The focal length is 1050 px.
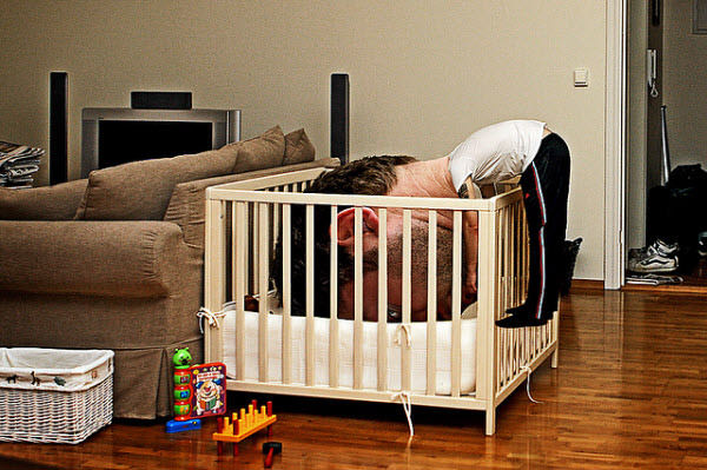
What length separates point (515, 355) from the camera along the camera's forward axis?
3.38 meters

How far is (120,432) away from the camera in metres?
3.09

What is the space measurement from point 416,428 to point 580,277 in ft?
8.91

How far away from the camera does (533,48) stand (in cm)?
558

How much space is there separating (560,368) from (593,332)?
2.17ft

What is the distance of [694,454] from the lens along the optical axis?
285cm

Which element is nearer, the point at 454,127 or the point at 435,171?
the point at 435,171

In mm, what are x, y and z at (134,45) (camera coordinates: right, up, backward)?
(-1329, 1154, -6383)

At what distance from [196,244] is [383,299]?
24.1 inches

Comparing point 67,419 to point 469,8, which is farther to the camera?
point 469,8

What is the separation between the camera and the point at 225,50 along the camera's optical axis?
6.20 metres

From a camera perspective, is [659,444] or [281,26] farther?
[281,26]

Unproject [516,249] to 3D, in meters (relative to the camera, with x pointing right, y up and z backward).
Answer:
(0.54, -0.05, -3.46)

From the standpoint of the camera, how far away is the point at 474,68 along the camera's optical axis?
224 inches

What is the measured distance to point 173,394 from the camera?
3.16m

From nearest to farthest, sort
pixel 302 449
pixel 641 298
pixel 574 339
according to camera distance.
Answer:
1. pixel 302 449
2. pixel 574 339
3. pixel 641 298

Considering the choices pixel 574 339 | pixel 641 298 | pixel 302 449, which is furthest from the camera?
pixel 641 298

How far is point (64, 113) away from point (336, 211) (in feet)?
10.1

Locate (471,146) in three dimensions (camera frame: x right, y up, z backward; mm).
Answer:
(378, 282, -3352)

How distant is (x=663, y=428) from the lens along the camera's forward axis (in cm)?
310

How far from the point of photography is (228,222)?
3.40m

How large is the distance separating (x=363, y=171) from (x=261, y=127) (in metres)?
2.80

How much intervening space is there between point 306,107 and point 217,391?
3.12 m
